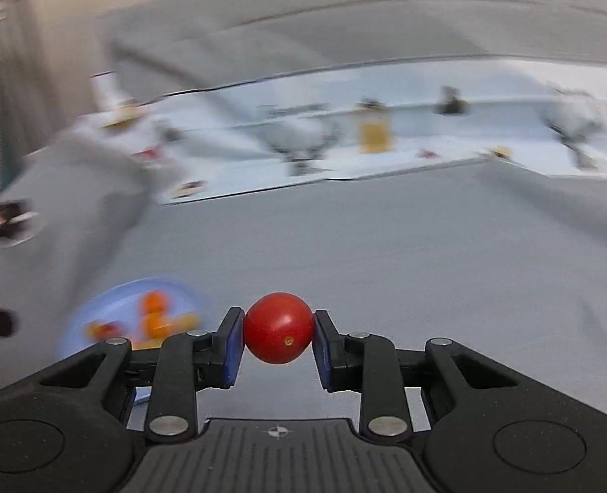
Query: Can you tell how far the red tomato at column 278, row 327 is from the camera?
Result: About 0.128 m.
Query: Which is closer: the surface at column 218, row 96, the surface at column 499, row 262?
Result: The surface at column 499, row 262.
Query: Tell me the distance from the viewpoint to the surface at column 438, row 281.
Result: About 0.454 m.
